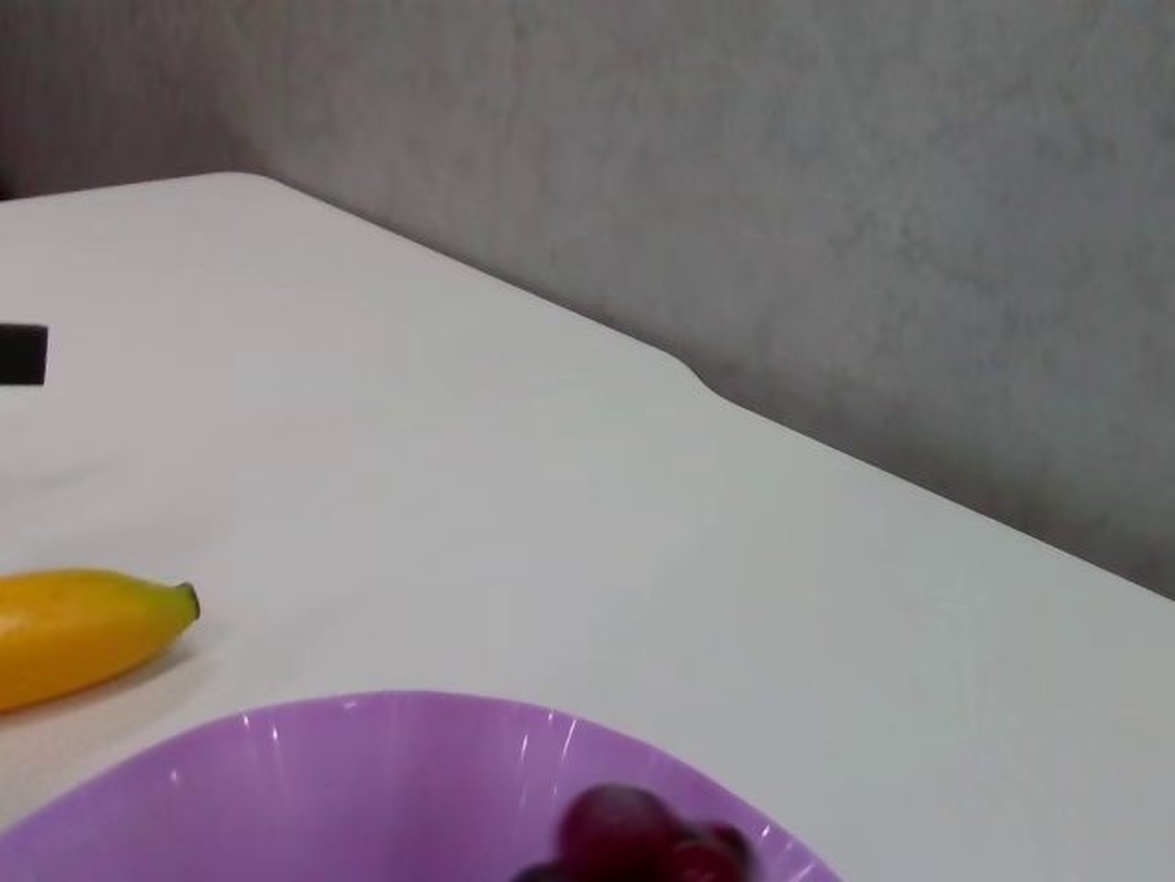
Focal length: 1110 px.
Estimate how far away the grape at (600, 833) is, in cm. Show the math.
Physical size ≈ 3.0 cm
Edge pixels: (559, 833), (678, 833)
Size in pixels = 678 - 559 = 119 px
Depth = focal length * physical size / size in pixels = 1110 * 3.0 / 119 = 28.0 cm
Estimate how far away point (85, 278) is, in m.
0.643
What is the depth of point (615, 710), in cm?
37.8
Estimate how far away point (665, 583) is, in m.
0.454
